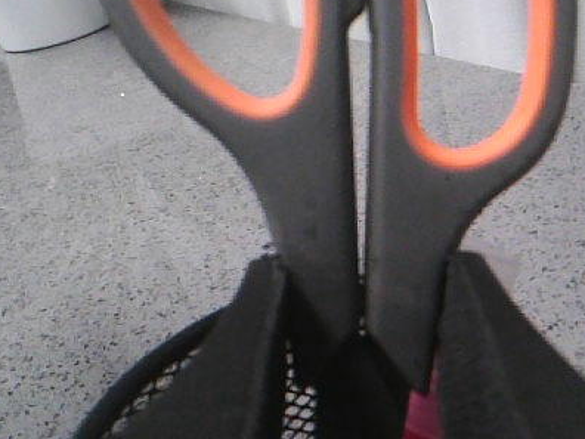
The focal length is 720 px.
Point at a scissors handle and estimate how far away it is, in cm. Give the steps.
Pixel: (429, 186)
Edges: (372, 84), (571, 73)
Size in pixels = sqrt((571 - 372)**2 + (84 - 73)**2) = 199 px
Actual size ~ 3.3 cm
Distance from the camera = focal length * actual size / size in pixels = 720 * 3.3 / 199 = 11.9 cm
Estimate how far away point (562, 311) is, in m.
0.279
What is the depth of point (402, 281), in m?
0.112
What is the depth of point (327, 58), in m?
0.114
